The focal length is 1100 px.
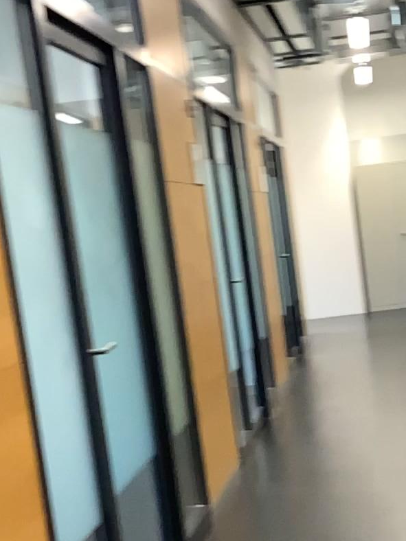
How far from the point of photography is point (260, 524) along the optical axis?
15.8ft

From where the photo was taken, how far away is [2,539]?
2493mm

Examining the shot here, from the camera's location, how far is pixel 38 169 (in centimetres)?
328

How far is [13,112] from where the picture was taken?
10.2ft

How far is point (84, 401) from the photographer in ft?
11.1
